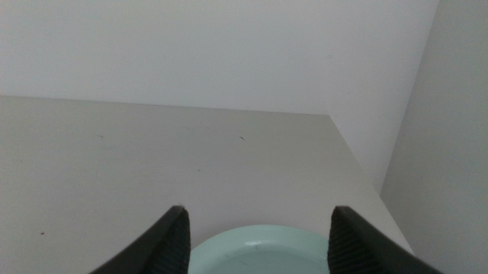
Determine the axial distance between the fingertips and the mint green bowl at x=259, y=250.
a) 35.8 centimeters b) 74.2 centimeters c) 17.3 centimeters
c

